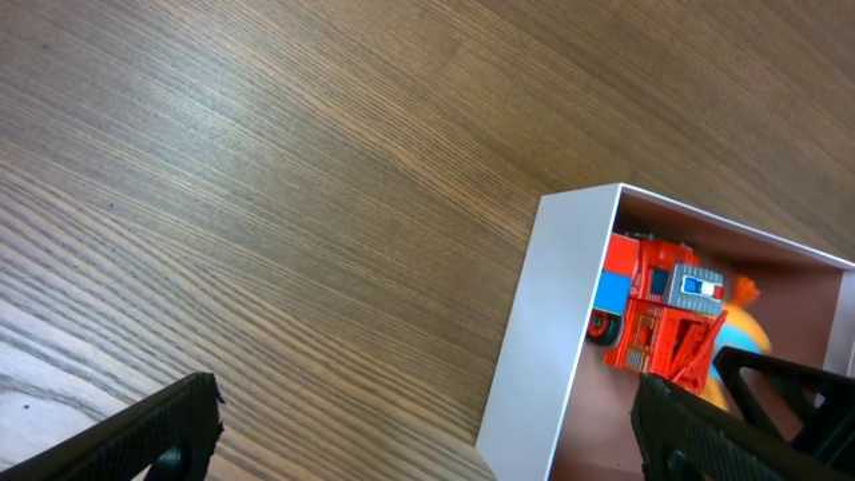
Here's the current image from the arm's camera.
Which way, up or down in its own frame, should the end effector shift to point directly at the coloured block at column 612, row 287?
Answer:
Down.
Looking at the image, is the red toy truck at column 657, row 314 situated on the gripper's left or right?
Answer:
Right.
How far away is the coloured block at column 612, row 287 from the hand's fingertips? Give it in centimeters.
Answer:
Approximately 20.7 cm.
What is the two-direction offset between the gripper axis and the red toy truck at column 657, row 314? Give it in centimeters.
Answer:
Right by 13.9 cm, down by 8.2 cm.
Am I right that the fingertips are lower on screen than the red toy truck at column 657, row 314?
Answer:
Yes.
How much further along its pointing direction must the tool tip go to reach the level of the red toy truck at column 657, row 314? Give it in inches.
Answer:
Approximately 5.7 in.
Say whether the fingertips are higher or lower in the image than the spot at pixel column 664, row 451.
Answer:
Higher.
